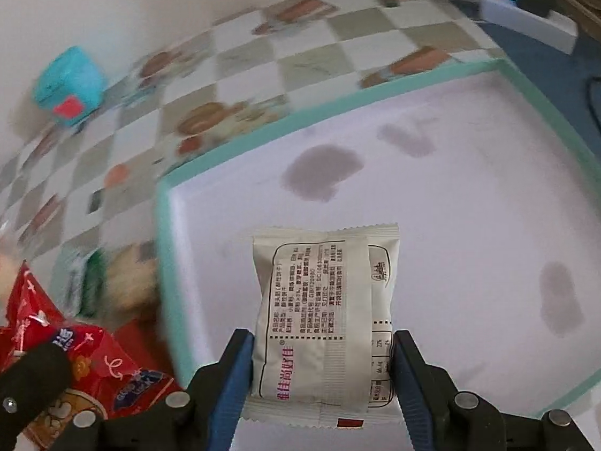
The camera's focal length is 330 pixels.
Pushing the power strip in a straight line until it touches the white packet at (319, 354): which way does the power strip travel in the camera's view, right or left?
Answer: left
If you packed items into a bag while scanning the picture left to right, would the white packet at (319, 354) go in after the power strip?
Answer: no
Cutting away the image from the top down, is the white packet at (319, 354) gone before the power strip?
Answer: no
